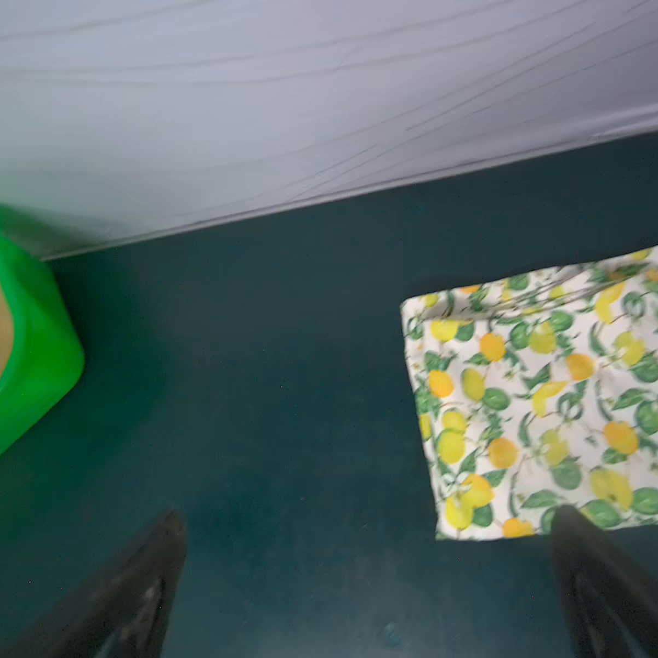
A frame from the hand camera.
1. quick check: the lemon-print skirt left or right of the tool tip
For the lemon-print skirt, it's right.
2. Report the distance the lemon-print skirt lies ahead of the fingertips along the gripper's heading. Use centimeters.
19.0 cm more.
